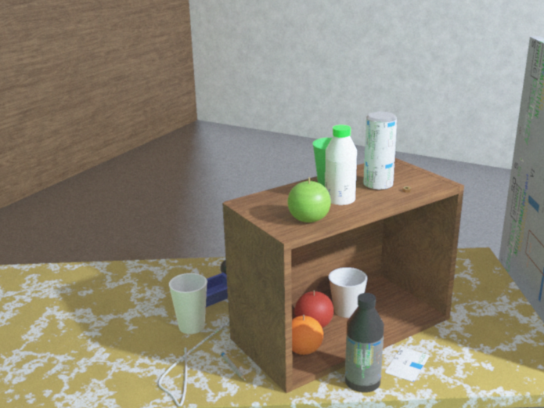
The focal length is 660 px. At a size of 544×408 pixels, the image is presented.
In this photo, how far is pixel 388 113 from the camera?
1.177 m

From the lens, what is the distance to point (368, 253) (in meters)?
1.426

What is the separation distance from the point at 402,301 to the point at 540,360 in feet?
0.939

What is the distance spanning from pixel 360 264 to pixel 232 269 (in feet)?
1.126

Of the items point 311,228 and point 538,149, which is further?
point 538,149

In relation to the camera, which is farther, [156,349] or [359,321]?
[156,349]

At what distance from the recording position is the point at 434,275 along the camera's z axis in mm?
1323

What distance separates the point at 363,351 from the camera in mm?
1103

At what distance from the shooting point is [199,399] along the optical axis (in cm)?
112.9

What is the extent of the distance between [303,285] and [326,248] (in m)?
0.088

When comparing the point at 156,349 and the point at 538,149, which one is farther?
the point at 538,149

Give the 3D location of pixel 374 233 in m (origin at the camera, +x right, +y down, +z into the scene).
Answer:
(0.218, 0.063, 1.416)

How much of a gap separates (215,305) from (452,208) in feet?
1.720

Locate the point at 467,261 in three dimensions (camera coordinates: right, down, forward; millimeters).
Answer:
(454, 135, 1546)

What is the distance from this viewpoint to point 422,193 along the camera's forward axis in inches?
46.74

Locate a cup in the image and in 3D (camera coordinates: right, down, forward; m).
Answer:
[346, 294], at (0.145, 0.175, 1.292)

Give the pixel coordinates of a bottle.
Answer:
(340, 166)

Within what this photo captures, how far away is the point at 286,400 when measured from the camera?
112.3 centimetres

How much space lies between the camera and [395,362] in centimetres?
121.1
